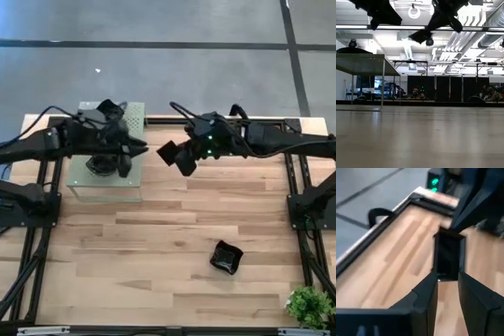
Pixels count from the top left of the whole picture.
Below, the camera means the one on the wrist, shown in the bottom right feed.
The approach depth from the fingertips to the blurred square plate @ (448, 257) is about 6 centimeters.
